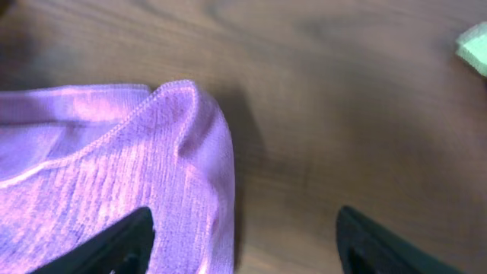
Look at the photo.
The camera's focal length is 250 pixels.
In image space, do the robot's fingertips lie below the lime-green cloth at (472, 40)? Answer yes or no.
yes

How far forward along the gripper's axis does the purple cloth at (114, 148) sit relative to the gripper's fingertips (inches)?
around 4.0 inches

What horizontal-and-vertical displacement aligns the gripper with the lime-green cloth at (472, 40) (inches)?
right by 8.6 inches, up by 2.2 inches

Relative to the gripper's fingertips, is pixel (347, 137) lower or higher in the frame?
higher

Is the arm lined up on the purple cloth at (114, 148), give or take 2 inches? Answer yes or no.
no

